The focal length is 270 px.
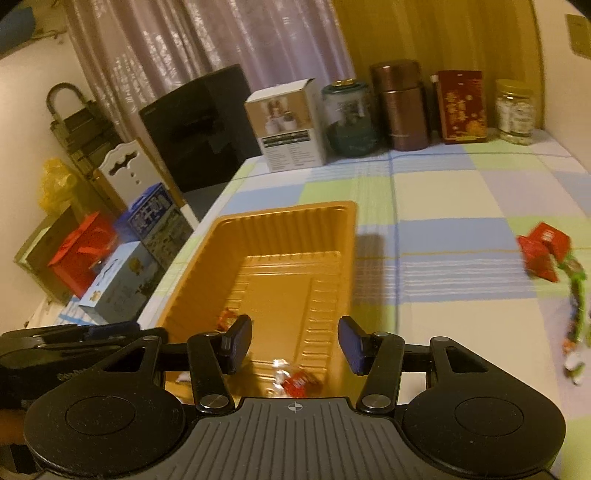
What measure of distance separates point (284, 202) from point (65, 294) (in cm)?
141.5

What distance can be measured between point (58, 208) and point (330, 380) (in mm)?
1830

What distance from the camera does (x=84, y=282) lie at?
0.898 metres

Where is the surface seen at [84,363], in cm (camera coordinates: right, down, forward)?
(-11.9, 6.1, 11.5)

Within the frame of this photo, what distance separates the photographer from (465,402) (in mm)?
50

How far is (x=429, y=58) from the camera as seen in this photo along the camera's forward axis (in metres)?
0.452

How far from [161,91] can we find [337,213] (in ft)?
5.692

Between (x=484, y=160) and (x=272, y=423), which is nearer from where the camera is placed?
(x=272, y=423)

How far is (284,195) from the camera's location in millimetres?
546

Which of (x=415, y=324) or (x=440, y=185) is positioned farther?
(x=440, y=185)

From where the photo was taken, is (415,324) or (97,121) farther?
(97,121)

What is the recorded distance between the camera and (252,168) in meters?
0.699

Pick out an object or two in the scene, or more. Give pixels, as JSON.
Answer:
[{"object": "red wrapped candies", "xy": [541, 255]}]

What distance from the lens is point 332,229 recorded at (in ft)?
1.219

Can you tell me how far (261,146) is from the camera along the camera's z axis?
593 millimetres

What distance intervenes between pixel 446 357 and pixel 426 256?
285 mm

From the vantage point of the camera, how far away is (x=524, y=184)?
0.348m

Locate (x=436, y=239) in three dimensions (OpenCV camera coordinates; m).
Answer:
(0.194, -0.022, 0.342)
